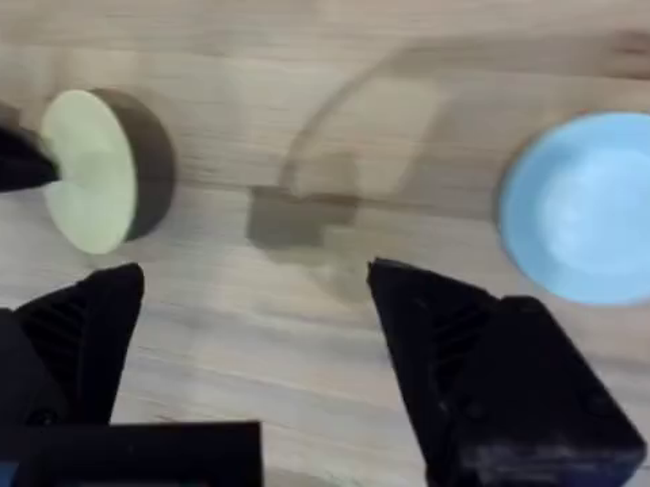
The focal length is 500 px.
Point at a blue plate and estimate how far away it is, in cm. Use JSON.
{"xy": [597, 203], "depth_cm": 29.6}
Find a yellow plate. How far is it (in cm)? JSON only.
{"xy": [91, 171], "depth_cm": 34.6}
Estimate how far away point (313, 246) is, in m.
0.35
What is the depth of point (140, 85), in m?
0.35
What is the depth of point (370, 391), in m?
0.36
